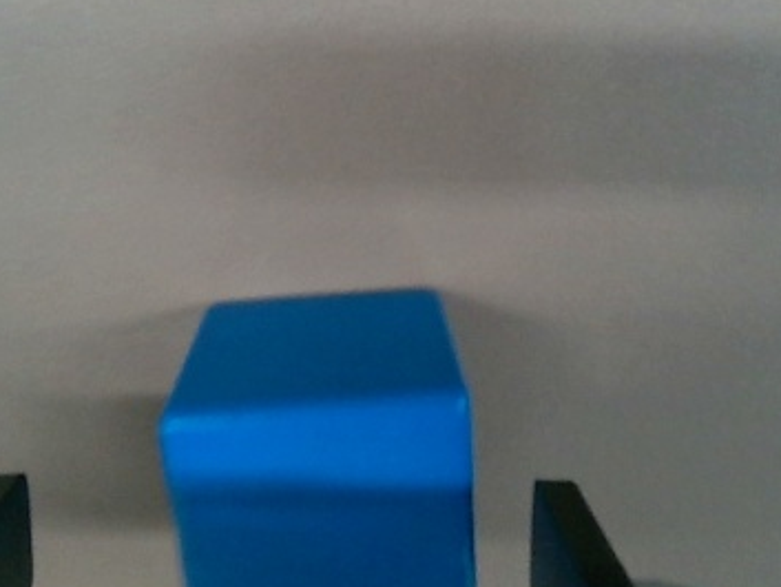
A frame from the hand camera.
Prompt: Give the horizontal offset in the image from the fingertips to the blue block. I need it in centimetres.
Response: 0.7 centimetres right

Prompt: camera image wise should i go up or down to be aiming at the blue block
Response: up

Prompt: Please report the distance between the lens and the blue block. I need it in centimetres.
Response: approximately 13.8 centimetres

